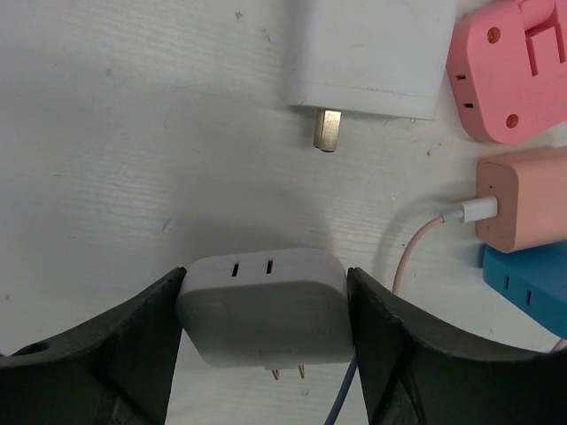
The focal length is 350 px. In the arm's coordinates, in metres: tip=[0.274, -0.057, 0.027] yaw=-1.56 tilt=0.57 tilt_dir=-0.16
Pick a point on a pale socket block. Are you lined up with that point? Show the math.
Pale socket block: pixel (260, 305)
Where the gripper would land: (270, 272)
Offset right in the picture ≈ -0.005 m
Offset up in the picture ≈ 0.003 m
Picture right, in the arm's axes = (cos(yaw), sin(yaw)) = (cos(-1.56), sin(-1.56)) = (0.011, -1.000)
Picture up, in the arm's axes = (-sin(yaw), cos(yaw)) = (1.000, 0.011)
Move = offset right * picture right + offset up * picture up = -0.005 * (0.011, -1.000) + 0.003 * (1.000, 0.011) = (0.003, 0.005) m
Goal = tip + move = (0.274, -0.057) + (0.003, 0.005) = (0.277, -0.052) m
Distance to move = sqrt(0.003^2 + 0.005^2) = 0.006 m
Lined up (within 0.02 m)? 0.006 < 0.02, so yes
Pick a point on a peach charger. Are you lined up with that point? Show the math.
Peach charger: pixel (523, 212)
Where the gripper would land: (270, 272)
Offset right in the picture ≈ 0.107 m
Offset up in the picture ≈ 0.027 m
Picture right, in the arm's axes = (cos(yaw), sin(yaw)) = (cos(-1.56), sin(-1.56)) = (0.011, -1.000)
Picture up, in the arm's axes = (-sin(yaw), cos(yaw)) = (1.000, 0.011)
Move = offset right * picture right + offset up * picture up = 0.107 * (0.011, -1.000) + 0.027 * (1.000, 0.011) = (0.028, -0.107) m
Goal = tip + move = (0.274, -0.057) + (0.028, -0.107) = (0.302, -0.164) m
Distance to move = sqrt(0.028^2 + (-0.107)^2) = 0.111 m
Lined up (within 0.02 m)? 0.111 >= 0.02, so no
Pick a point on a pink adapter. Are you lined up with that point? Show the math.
Pink adapter: pixel (509, 71)
Where the gripper would land: (270, 272)
Offset right in the picture ≈ 0.098 m
Offset up in the picture ≈ 0.084 m
Picture right, in the arm's axes = (cos(yaw), sin(yaw)) = (cos(-1.56), sin(-1.56)) = (0.011, -1.000)
Picture up, in the arm's axes = (-sin(yaw), cos(yaw)) = (1.000, 0.011)
Move = offset right * picture right + offset up * picture up = 0.098 * (0.011, -1.000) + 0.084 * (1.000, 0.011) = (0.085, -0.097) m
Goal = tip + move = (0.274, -0.057) + (0.085, -0.097) = (0.359, -0.154) m
Distance to move = sqrt(0.085^2 + (-0.097)^2) = 0.129 m
Lined up (within 0.02 m)? 0.129 >= 0.02, so no
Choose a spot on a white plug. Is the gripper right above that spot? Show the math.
White plug: pixel (368, 53)
Where the gripper would land: (270, 272)
Offset right in the picture ≈ 0.032 m
Offset up in the picture ≈ 0.086 m
Picture right, in the arm's axes = (cos(yaw), sin(yaw)) = (cos(-1.56), sin(-1.56)) = (0.011, -1.000)
Picture up, in the arm's axes = (-sin(yaw), cos(yaw)) = (1.000, 0.011)
Move = offset right * picture right + offset up * picture up = 0.032 * (0.011, -1.000) + 0.086 * (1.000, 0.011) = (0.086, -0.031) m
Goal = tip + move = (0.274, -0.057) + (0.086, -0.031) = (0.360, -0.088) m
Distance to move = sqrt(0.086^2 + (-0.031)^2) = 0.091 m
Lined up (within 0.02 m)? 0.091 >= 0.02, so no
